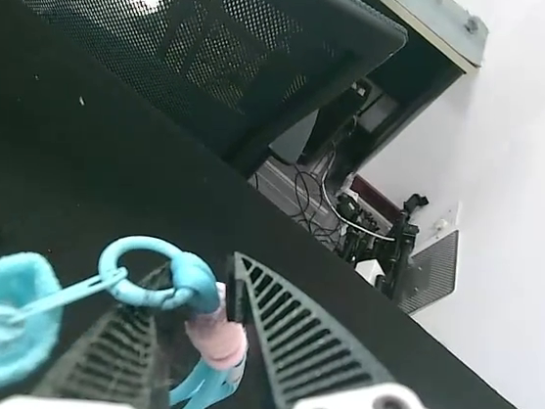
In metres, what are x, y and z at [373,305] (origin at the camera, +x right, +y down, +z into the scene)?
(0.095, 0.096, 0.426)

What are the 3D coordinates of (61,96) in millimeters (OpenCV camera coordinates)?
(-185, -95, 381)

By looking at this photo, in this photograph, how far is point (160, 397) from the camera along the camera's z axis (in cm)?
8.9

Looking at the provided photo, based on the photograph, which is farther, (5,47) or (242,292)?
(5,47)

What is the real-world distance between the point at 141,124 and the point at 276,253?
0.173 metres

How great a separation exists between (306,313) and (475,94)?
1339mm

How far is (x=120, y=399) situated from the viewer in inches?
3.30

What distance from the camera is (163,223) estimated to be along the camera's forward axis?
1.184ft

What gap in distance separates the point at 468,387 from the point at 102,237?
0.356 m

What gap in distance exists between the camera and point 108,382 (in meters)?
0.087

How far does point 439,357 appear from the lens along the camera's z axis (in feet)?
1.411

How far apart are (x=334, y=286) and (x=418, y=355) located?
100 millimetres

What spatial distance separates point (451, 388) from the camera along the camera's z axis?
414 mm

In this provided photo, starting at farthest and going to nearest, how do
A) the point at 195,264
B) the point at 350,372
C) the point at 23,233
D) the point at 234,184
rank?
the point at 234,184, the point at 23,233, the point at 195,264, the point at 350,372

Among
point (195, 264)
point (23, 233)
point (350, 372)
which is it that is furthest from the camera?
point (23, 233)

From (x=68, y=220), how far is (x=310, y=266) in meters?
0.212

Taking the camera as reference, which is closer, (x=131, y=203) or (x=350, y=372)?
(x=350, y=372)

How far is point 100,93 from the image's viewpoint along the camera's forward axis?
405mm

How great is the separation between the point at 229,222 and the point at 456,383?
0.844 feet

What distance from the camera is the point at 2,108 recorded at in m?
0.347

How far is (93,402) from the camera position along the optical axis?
0.266ft

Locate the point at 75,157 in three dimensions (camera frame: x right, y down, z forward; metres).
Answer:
(-0.160, -0.039, 0.355)
